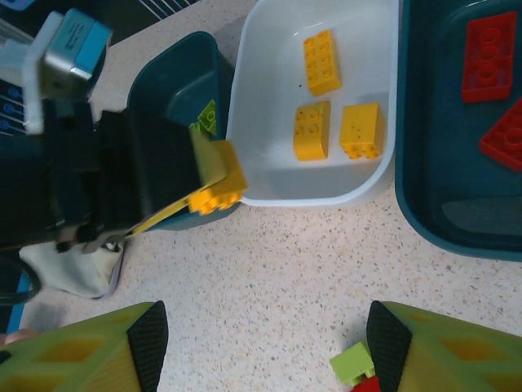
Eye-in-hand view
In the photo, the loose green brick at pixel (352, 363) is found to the right of the gripper.
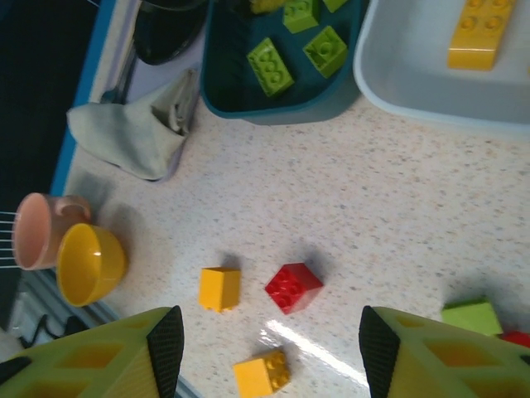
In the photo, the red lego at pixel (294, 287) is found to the right of the gripper.
